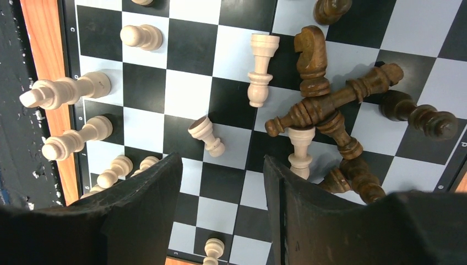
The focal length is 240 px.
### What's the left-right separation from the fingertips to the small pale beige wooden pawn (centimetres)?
left 1.0 cm

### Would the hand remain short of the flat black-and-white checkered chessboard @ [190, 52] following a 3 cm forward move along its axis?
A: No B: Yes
B

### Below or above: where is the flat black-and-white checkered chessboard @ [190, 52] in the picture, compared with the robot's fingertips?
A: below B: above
B

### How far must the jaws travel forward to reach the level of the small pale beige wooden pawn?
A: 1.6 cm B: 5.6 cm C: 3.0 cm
A

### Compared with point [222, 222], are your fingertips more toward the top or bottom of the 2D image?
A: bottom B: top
B

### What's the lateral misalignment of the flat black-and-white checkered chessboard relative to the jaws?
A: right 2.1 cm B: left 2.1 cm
B

